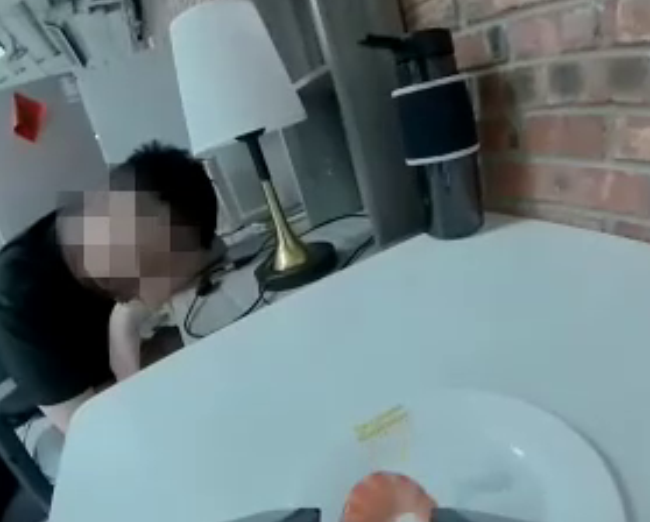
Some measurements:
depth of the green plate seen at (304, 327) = green plate not found
sensor-to-pixel (376, 343) distance = 275 mm
farther from camera (pixel (252, 94) vs pixel (462, 413)) = pixel (252, 94)
